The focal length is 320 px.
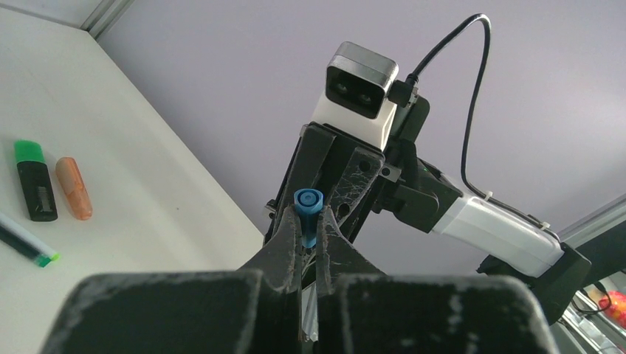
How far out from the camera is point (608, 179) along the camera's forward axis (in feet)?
2.198

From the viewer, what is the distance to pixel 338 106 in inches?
9.15

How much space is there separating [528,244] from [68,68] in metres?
0.749

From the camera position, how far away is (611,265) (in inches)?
27.19

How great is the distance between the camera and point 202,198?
2.034 ft

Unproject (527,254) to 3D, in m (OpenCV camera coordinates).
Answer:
(0.256, 0.091, 0.378)

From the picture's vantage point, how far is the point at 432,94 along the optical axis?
0.667m

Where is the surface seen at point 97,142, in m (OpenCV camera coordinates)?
(-0.335, -0.055, 0.485)

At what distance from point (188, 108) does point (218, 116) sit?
74 mm

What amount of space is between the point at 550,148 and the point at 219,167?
0.734 m

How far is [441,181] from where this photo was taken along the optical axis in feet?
1.081

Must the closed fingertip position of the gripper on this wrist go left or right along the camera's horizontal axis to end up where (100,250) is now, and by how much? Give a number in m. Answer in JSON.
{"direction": "left", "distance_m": 0.255}

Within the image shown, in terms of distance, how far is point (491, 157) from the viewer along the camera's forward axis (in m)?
0.687

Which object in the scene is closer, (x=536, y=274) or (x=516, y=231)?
(x=516, y=231)

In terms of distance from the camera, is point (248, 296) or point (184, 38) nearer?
point (248, 296)

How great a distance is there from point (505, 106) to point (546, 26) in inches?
6.48

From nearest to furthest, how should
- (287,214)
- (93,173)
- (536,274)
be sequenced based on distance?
(287,214), (536,274), (93,173)

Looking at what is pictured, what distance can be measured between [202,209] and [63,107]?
266 millimetres

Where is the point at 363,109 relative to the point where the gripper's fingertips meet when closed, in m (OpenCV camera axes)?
(0.036, -0.066, 0.073)

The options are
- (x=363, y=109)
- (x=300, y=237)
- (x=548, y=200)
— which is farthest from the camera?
(x=548, y=200)

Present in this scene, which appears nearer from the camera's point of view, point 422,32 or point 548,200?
point 422,32

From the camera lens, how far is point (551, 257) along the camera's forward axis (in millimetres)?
381

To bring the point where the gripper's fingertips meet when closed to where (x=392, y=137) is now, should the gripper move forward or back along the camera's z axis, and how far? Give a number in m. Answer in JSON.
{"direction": "forward", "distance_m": 0.150}

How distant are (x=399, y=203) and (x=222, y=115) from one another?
21.18 inches

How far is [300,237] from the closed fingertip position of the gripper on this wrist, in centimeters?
4.3

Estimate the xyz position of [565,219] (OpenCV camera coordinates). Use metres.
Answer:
(0.558, 0.092, 0.698)

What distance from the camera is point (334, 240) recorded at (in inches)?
4.06
